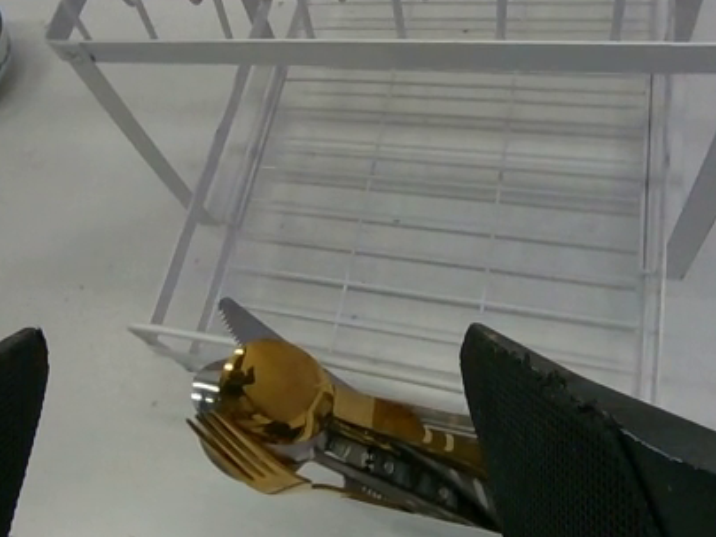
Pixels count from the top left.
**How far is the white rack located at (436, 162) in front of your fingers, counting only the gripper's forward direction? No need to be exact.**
29 cm forward.

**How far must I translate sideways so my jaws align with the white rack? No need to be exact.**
For the white rack: 13 cm right.

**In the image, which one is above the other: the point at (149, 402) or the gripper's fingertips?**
The gripper's fingertips appear above the point at (149, 402) in the image.

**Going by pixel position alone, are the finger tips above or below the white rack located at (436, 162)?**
The finger tips appear below the white rack located at (436, 162) in the picture.

